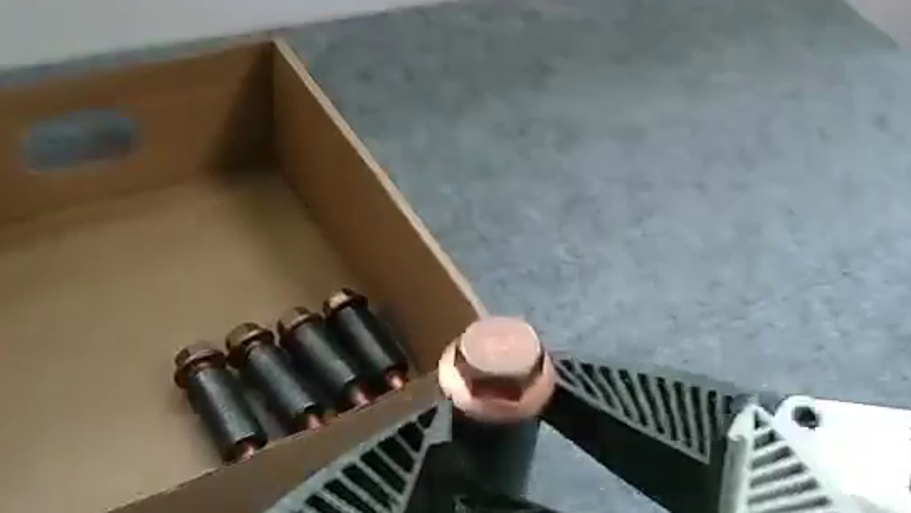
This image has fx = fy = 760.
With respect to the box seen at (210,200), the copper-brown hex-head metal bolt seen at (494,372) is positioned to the right in the frame.
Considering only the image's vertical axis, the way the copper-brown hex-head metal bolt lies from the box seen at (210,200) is down.
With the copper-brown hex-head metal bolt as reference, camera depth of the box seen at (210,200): farther.
